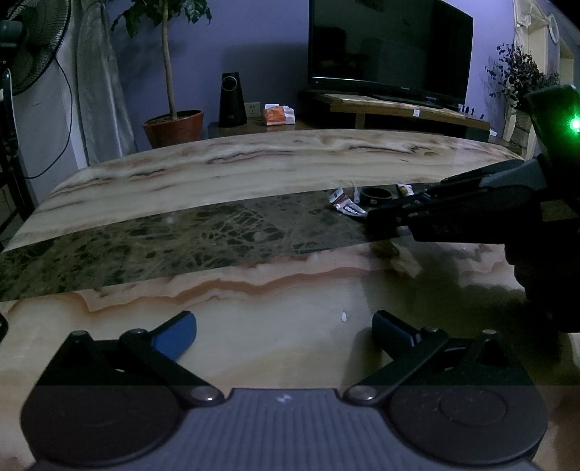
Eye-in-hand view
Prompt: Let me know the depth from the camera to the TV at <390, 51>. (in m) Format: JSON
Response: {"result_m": 0.978}

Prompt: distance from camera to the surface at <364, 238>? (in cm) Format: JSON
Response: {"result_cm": 22.7}

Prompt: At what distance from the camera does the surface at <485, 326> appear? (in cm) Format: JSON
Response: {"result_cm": 14.6}

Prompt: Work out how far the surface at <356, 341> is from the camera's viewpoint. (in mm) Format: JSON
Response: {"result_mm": 147}

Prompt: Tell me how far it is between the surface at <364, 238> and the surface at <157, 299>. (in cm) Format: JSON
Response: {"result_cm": 17.3}

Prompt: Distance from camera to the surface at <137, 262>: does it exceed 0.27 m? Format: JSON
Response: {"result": false}

